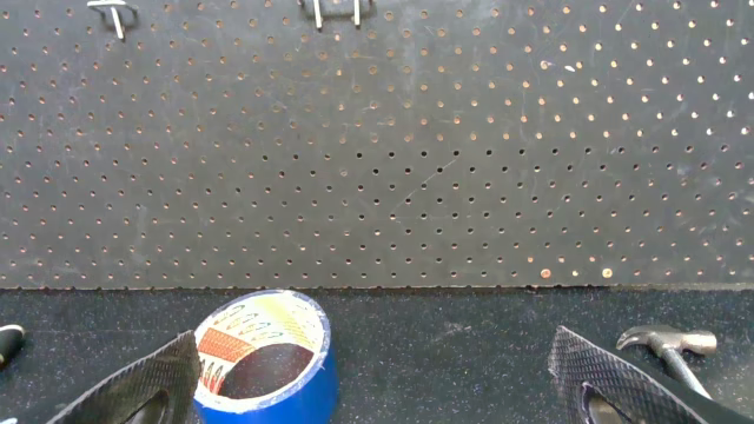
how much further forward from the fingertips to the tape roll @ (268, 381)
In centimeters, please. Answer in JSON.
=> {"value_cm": 10.1}
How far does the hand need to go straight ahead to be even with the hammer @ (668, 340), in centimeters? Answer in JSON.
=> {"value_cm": 12.0}
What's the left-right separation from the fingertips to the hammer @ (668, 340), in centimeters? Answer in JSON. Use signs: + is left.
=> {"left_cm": -19.8}
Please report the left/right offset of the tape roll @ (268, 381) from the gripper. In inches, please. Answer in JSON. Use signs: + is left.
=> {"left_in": 2.9}
